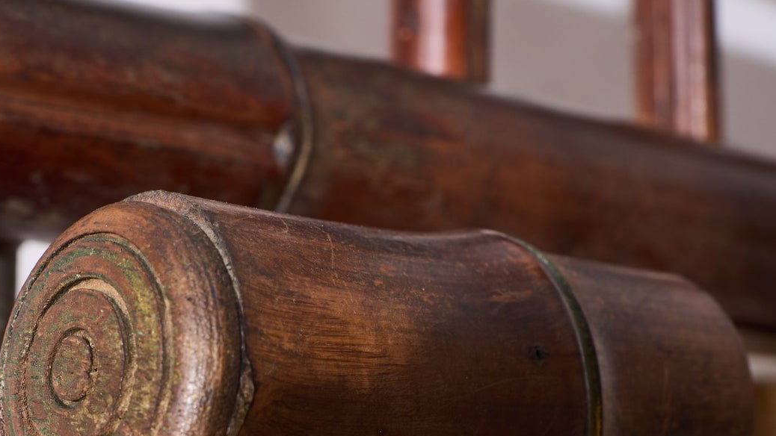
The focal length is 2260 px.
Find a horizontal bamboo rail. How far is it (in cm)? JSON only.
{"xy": [362, 388], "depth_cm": 26.6}
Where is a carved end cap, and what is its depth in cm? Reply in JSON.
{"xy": [124, 372], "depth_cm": 26.2}
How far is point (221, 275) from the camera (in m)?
0.258
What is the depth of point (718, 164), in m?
0.455
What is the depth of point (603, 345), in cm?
30.3
